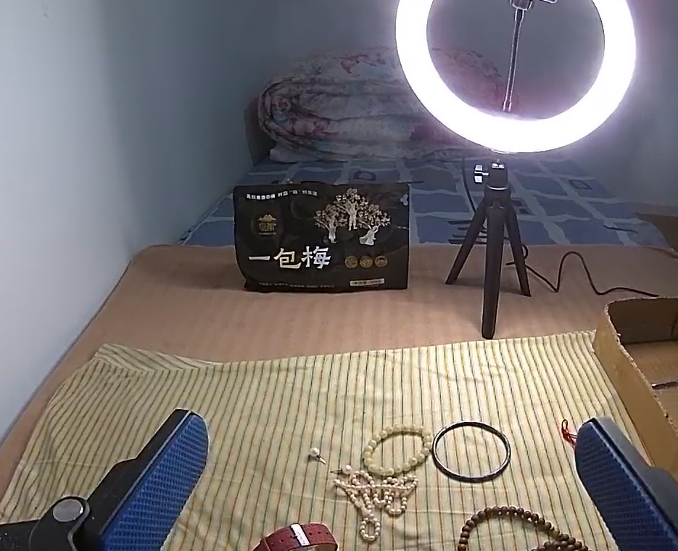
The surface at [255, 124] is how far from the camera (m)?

Its depth is about 1.29 m.

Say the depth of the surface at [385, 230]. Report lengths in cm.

It's roughly 58 cm from the lens.

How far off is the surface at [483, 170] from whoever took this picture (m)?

Maybe 0.50 m.

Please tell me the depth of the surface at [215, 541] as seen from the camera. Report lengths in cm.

30 cm from the camera.

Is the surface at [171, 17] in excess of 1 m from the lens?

Nope.

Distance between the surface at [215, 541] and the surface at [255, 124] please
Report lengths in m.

I get 1.20 m.

